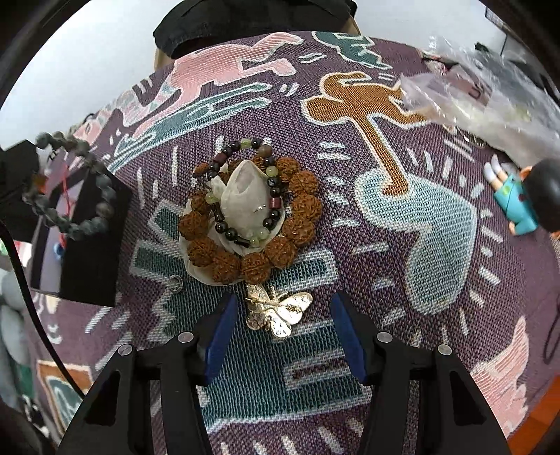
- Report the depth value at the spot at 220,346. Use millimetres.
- 79 millimetres
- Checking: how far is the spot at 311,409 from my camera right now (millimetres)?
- 100 millimetres
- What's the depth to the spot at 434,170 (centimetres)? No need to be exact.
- 15 centimetres
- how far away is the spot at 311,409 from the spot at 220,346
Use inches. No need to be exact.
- 3 inches
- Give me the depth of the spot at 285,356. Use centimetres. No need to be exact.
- 12 centimetres
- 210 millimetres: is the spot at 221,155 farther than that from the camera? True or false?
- false
